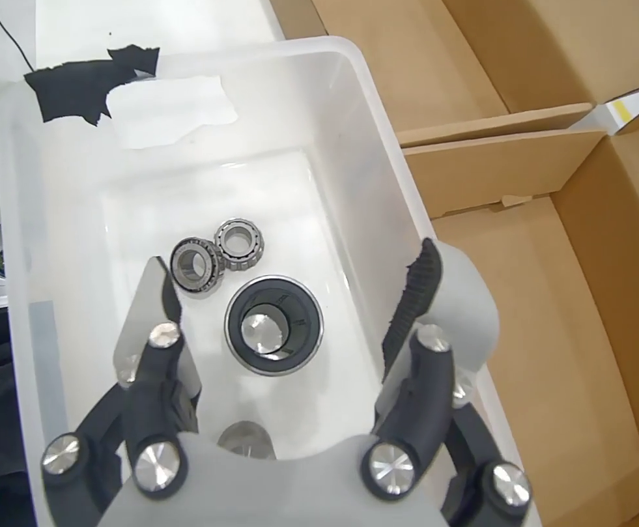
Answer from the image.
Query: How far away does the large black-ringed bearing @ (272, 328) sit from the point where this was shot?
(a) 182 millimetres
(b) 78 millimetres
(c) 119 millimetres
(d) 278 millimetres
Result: (a)
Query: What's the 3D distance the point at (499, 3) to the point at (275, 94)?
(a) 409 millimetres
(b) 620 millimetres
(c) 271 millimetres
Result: (c)
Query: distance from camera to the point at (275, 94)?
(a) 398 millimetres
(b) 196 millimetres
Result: (b)
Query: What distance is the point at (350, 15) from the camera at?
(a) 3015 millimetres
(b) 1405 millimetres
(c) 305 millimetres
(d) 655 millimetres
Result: (c)
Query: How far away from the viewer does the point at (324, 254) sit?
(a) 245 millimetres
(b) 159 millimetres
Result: (a)
